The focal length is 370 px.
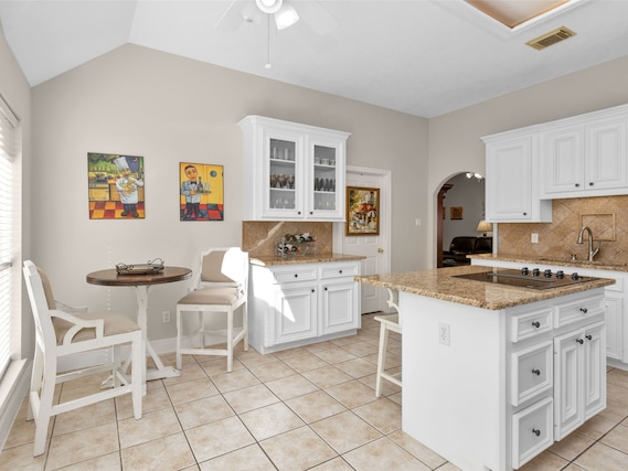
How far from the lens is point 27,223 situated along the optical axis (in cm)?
290

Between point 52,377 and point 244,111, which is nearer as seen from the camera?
point 52,377

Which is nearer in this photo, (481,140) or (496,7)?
(496,7)

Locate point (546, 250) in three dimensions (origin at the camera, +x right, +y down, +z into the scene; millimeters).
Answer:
(2737, 183, 4327)

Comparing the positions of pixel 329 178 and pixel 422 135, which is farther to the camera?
pixel 422 135

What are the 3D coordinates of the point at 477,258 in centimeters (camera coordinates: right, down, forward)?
(194, 28, 438)

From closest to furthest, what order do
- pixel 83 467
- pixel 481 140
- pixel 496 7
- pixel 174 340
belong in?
pixel 83 467 → pixel 496 7 → pixel 174 340 → pixel 481 140

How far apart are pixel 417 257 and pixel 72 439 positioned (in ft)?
15.4

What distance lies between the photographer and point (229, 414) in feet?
8.17

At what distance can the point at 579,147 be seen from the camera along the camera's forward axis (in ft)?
12.2

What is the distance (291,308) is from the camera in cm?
372

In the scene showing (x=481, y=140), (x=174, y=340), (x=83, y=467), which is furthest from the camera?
(x=481, y=140)

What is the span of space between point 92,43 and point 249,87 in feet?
5.15

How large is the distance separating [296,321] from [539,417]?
7.50 feet

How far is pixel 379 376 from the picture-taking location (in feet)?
8.88

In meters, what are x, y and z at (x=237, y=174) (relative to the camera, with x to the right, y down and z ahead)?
(-0.84, -0.66, 4.01)

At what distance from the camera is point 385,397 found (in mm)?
2733

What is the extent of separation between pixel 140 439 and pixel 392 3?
347 cm

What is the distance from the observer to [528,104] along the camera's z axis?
14.7 feet

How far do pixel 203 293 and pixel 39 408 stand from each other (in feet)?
4.74

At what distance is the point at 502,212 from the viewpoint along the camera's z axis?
4.38m

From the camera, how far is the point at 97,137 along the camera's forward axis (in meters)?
3.31

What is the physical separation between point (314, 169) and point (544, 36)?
2449mm
